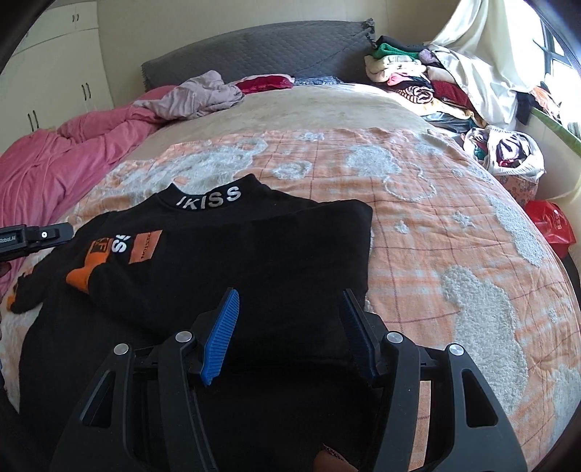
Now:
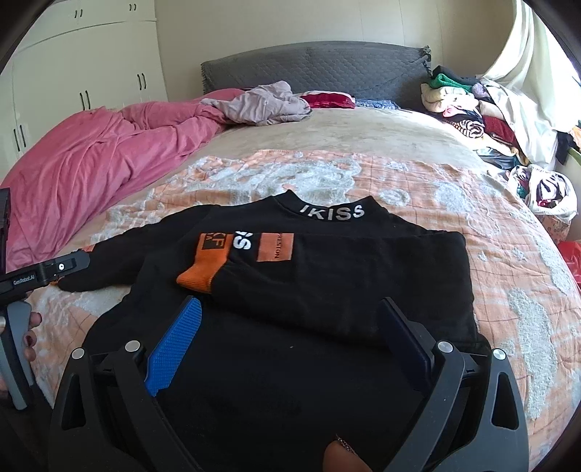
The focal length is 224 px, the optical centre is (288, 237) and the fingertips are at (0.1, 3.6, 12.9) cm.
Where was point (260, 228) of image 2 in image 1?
[139, 228]
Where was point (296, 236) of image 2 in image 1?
[164, 232]
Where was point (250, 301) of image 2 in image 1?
[108, 304]
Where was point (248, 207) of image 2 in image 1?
[136, 208]
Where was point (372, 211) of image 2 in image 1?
[249, 191]
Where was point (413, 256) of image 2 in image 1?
[285, 239]
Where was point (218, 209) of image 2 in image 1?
[114, 215]
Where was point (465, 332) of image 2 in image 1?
[340, 345]
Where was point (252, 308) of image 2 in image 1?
[110, 310]
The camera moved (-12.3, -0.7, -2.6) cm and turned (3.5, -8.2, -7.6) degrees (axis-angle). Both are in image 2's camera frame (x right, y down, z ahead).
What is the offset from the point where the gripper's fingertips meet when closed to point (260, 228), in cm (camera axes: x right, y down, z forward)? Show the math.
Match in image 1: (139, 228)
Lens distortion: too large to triangulate
Depth by eye ≈ 30.4 cm
Right of the camera = (x − centre x) × depth ÷ focal length = (260 − 288) × 30.4 ÷ 224 = -3.8 cm
Down from the camera = (y − centre y) × depth ÷ focal length = (228 − 237) × 30.4 ÷ 224 = -1.2 cm
Offset = (right, down, depth) − fingertips = (-3.8, -1.2, 30.4) − (0.1, 3.6, 12.9) = (-3.9, -4.8, 17.5) cm
Between the fingers? no
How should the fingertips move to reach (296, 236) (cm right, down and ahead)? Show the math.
Match in image 1: (164, 232)
Lens distortion: too large to triangulate
Depth by eye ≈ 28.3 cm
Right of the camera = (x − centre x) × depth ÷ focal length = (296 − 288) × 28.3 ÷ 224 = 1.0 cm
Down from the camera = (y − centre y) × depth ÷ focal length = (236 − 237) × 28.3 ÷ 224 = -0.1 cm
Offset = (right, down, depth) − fingertips = (1.0, -0.1, 28.3) − (0.1, 3.6, 12.9) = (0.9, -3.7, 15.4) cm
Between the fingers? no
